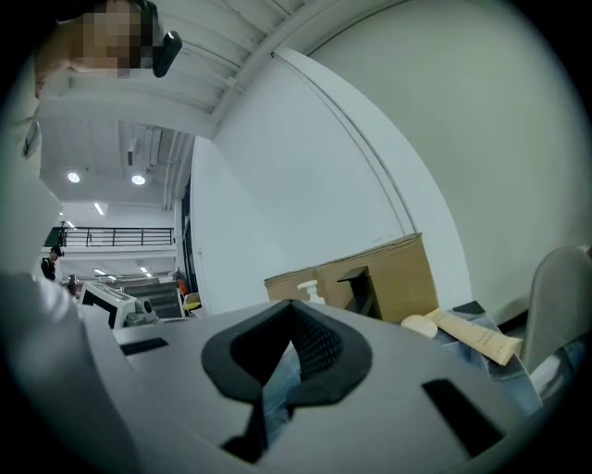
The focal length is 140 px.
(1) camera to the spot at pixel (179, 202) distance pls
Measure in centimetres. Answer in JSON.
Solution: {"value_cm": 436.1}
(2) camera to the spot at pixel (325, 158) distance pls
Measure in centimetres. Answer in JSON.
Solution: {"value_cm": 45.7}
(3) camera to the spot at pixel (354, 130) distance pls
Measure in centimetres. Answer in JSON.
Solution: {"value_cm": 37.1}
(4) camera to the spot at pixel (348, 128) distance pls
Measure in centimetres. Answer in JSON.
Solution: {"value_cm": 39.0}
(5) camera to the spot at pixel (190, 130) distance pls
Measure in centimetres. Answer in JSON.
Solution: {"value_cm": 112.7}
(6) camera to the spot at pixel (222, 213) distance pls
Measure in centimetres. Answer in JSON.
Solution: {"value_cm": 102.4}
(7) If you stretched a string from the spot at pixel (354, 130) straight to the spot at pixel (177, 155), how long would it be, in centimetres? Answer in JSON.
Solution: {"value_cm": 494.3}
